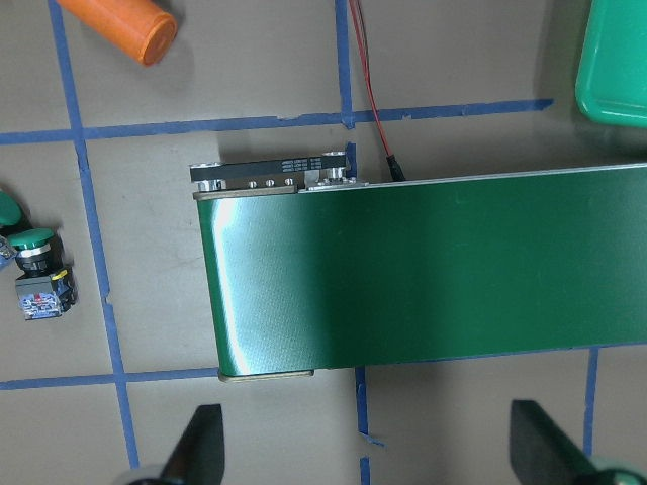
Q: Report the distance the orange plastic cylinder @ (135, 25) lies ahead of the fingertips along the gripper's heading. (Unit: m) Answer in a sentence.
A: Looking down the gripper's axis, the fingertips are behind the orange plastic cylinder @ (135, 25) by 0.217 m.
Q: Which way should you move, and how far in each direction, so you point directly at the green button @ (34, 237) in m? Answer in a sentence.
A: Centering the claw on the green button @ (34, 237) means moving it 0.267 m left and 0.035 m up.
Q: lateral/vertical alignment correction for the orange plastic cylinder @ (135, 25)
(Unit: m) Answer in a sentence.
A: In its own frame, the gripper should go toward the orange plastic cylinder @ (135, 25) by 0.158 m left and 0.200 m up.
Q: What's the remaining forward stroke to the green button @ (34, 237) in m? Answer in a sentence.
A: Moving straight along its axis, the tool tip reaches the level of the green button @ (34, 237) after 0.249 m.
